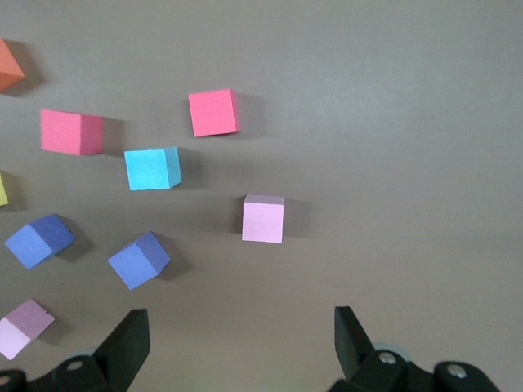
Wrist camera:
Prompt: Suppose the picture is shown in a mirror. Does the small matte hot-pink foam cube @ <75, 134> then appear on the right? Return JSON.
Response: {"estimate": "yes"}

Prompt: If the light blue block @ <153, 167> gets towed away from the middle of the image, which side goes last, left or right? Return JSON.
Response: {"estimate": "right"}

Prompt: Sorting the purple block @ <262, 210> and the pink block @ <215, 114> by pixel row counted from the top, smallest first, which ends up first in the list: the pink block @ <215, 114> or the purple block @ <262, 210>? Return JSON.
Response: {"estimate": "the pink block"}

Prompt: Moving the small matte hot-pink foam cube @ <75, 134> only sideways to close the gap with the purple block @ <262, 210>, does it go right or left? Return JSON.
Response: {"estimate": "right"}

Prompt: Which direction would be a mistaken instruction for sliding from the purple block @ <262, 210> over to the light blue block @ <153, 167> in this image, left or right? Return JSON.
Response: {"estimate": "right"}

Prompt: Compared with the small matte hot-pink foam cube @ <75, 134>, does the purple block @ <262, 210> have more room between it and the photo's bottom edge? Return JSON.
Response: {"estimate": "no"}

